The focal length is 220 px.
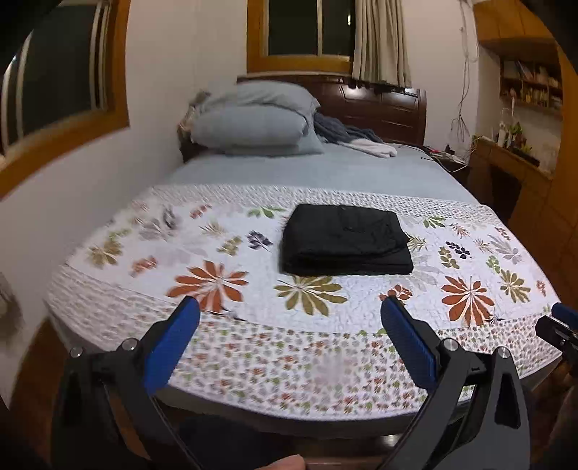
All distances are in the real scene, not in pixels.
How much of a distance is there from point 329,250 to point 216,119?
1.098m

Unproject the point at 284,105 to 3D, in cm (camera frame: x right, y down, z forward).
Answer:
(-3.4, -77.0, 112.3)

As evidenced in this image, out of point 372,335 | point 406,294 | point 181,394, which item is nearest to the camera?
point 181,394

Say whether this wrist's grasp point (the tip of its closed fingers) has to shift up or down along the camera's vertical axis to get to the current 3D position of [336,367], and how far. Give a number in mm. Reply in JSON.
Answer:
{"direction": "down", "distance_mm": 179}

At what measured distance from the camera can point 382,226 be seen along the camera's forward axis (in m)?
0.569

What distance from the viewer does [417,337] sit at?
76 mm

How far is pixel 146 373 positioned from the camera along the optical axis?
0.188 feet

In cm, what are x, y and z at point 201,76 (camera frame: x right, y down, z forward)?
(-90.7, -165.1, 169.8)

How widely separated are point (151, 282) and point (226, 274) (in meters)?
0.183

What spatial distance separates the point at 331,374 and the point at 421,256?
41.7 centimetres

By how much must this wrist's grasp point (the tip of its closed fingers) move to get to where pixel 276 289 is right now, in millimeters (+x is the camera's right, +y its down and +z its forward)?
(-29, 74, 331)

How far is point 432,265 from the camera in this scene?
50.5 cm

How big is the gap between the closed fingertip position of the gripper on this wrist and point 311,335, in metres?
0.281

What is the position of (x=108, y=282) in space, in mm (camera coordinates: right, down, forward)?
(-457, 112, 414)

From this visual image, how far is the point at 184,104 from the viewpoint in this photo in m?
1.686

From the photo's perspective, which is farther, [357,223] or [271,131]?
[271,131]

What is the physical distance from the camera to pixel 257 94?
110.7 centimetres

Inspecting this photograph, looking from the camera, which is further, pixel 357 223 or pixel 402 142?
pixel 402 142

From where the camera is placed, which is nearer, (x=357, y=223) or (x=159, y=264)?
(x=159, y=264)

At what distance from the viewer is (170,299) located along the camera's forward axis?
40.5 cm

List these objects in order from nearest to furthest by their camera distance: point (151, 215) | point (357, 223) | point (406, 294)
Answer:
point (406, 294), point (357, 223), point (151, 215)

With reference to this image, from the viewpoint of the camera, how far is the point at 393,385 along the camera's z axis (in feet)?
0.923

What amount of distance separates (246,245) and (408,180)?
2.911 feet

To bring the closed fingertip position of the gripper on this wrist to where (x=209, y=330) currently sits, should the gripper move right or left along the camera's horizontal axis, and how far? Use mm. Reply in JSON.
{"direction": "left", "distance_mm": 148}

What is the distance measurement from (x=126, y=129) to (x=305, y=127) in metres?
1.246

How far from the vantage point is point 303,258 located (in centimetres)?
49.4

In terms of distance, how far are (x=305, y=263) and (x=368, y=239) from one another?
0.170 metres
